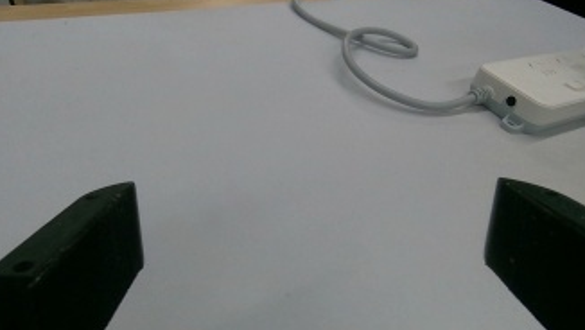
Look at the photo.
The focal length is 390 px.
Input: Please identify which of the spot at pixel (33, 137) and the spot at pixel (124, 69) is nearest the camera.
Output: The spot at pixel (33, 137)
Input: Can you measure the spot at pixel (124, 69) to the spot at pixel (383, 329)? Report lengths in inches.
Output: About 10.4 inches
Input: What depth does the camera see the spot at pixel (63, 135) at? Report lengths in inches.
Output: About 9.3 inches
